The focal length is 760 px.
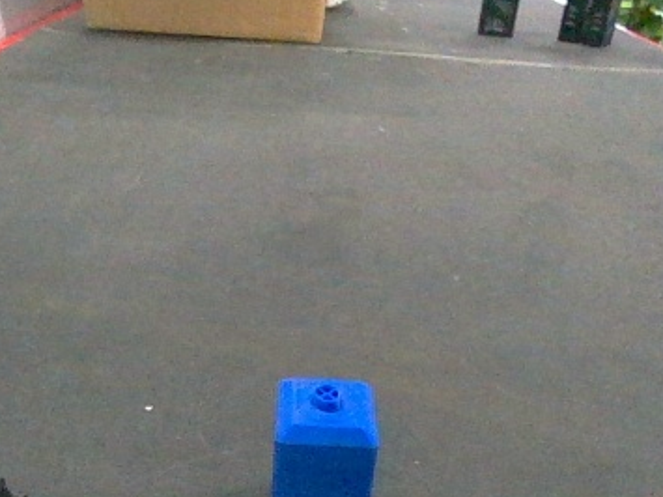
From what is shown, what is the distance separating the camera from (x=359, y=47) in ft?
4.82

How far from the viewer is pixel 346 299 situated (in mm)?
566

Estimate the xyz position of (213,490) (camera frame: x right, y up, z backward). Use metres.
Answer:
(-0.060, -0.124, -0.372)

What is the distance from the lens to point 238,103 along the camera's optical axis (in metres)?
1.05

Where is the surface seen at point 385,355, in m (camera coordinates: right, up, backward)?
(0.035, -0.072, -0.501)

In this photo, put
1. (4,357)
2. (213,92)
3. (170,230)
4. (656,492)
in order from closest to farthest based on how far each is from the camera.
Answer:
(656,492) → (4,357) → (170,230) → (213,92)

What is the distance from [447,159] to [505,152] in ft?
0.30

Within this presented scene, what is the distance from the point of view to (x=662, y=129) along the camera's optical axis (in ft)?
3.52

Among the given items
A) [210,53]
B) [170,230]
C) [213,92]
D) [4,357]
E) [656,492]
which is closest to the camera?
[656,492]

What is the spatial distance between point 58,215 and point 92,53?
2.269 ft

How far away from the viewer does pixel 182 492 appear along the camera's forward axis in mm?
370

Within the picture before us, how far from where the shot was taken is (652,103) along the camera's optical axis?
1.20 metres

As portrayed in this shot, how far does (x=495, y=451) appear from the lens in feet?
1.38

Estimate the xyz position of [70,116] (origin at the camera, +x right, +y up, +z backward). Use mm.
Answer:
(-330, 166, -945)

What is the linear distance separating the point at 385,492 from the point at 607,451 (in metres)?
0.14

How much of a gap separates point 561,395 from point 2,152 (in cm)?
63.8

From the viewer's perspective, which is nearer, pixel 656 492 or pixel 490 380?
pixel 656 492

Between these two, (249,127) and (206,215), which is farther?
(249,127)

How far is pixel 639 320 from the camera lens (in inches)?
22.69

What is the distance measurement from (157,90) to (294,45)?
41.1cm

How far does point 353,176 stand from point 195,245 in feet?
0.80

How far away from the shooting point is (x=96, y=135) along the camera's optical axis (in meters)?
0.88

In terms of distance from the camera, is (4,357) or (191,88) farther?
(191,88)
